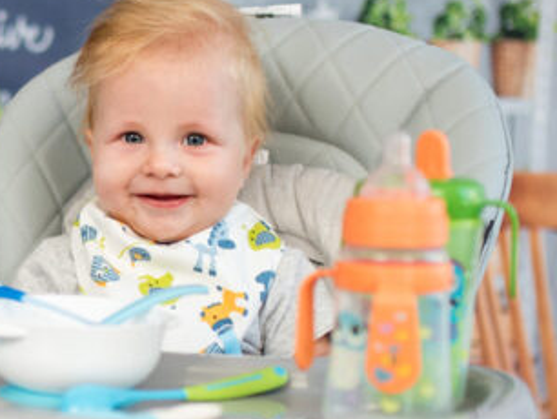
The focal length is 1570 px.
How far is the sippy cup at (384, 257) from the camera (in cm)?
110.1
